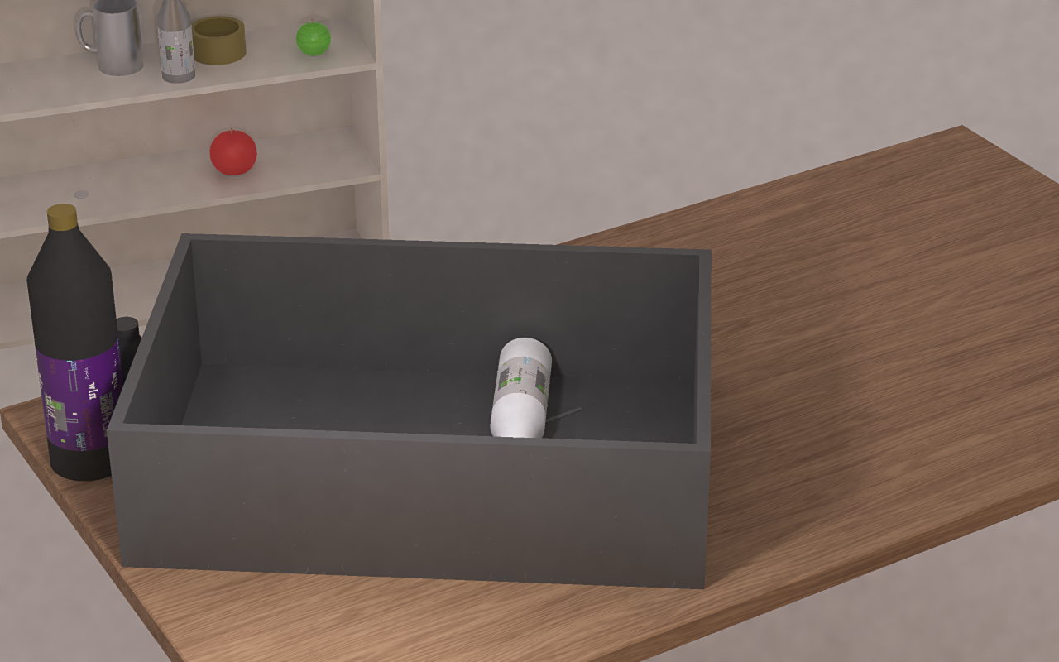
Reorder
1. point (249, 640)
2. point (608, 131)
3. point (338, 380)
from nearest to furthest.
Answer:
point (249, 640), point (338, 380), point (608, 131)

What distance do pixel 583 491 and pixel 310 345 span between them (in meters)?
0.52

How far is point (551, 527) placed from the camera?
2449 millimetres

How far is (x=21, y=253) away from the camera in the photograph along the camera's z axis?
434.1cm

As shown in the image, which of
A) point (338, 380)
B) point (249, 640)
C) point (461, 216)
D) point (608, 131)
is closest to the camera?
point (249, 640)

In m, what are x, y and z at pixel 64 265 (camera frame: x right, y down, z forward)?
(-0.481, -0.068, 2.518)

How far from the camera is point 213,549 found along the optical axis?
2.49m

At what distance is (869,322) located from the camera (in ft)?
9.58

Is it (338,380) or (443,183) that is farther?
(443,183)

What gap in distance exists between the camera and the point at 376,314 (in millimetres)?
2786

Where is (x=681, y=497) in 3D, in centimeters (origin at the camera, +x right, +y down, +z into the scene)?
(15.1, 16.6, 242.0)

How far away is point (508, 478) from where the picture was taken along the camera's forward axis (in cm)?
242.1

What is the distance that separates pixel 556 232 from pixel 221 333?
5.856 feet

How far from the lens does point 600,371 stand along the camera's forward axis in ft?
9.21

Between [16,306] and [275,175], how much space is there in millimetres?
518

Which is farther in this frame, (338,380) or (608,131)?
(608,131)

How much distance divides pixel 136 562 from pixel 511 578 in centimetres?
38.8

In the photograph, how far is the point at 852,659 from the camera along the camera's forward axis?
11.422 ft

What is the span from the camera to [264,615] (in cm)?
244.3

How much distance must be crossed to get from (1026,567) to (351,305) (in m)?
1.35

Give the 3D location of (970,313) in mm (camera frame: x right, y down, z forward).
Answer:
(532, -21, 2937)

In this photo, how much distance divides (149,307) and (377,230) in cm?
42.7

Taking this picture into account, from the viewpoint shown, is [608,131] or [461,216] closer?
[461,216]
